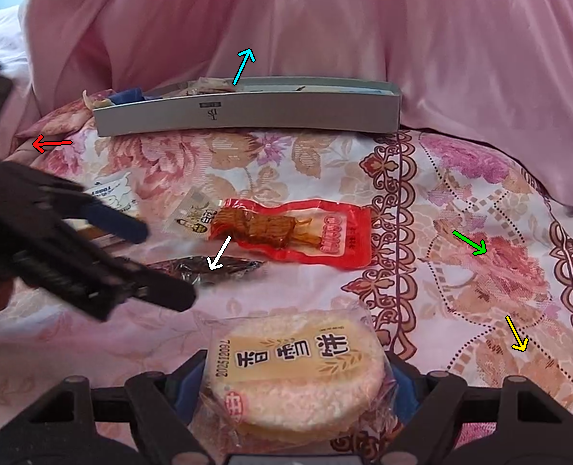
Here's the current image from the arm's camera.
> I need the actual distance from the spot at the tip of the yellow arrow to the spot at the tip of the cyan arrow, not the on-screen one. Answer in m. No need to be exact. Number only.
0.57
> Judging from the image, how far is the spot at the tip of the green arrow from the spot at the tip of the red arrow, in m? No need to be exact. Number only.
0.58
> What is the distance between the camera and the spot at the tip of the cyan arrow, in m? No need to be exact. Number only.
0.55
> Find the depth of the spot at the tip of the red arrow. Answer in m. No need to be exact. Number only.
0.42
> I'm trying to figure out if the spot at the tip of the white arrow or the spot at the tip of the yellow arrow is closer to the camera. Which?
spot at the tip of the yellow arrow
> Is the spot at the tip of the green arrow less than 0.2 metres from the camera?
nope
